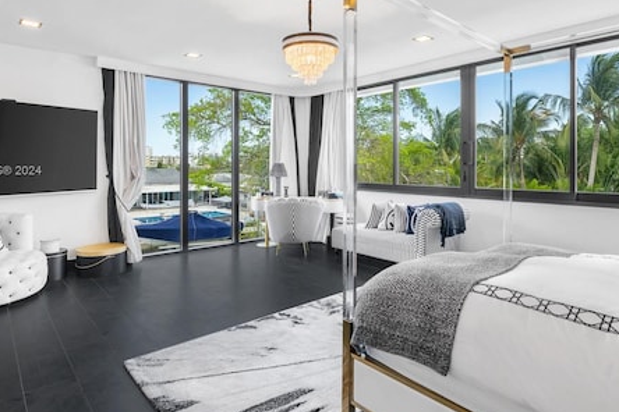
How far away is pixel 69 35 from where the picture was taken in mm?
3833

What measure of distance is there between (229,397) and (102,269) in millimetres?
2853

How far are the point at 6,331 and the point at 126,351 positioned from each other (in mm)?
1041

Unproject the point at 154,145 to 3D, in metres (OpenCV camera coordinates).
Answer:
(-2.01, -0.80, 5.25)

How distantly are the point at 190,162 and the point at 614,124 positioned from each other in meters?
4.87

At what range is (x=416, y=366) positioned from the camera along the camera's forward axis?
1.68m

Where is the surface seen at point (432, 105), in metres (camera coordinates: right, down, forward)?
(1.61, -1.32, 5.22)

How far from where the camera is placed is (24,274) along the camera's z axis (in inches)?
142

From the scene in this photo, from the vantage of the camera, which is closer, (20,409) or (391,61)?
(20,409)

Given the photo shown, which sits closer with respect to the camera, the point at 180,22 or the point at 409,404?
the point at 409,404

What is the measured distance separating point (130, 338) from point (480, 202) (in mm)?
3682

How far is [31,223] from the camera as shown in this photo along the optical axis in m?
4.09

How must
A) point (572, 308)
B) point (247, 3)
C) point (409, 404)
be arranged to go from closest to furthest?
point (572, 308)
point (409, 404)
point (247, 3)

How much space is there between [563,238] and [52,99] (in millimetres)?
5460

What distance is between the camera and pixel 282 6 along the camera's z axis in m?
3.10

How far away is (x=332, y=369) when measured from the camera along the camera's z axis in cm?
250

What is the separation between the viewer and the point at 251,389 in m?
2.30

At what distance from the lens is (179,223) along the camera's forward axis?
560 centimetres

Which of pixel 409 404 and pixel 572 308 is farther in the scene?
pixel 409 404

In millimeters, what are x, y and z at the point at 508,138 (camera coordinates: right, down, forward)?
(1717, -593, 3494)

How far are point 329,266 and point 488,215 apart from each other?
189cm

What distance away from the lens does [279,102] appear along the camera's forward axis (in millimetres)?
6472

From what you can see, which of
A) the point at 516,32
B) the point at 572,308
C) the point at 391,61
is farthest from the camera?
the point at 391,61
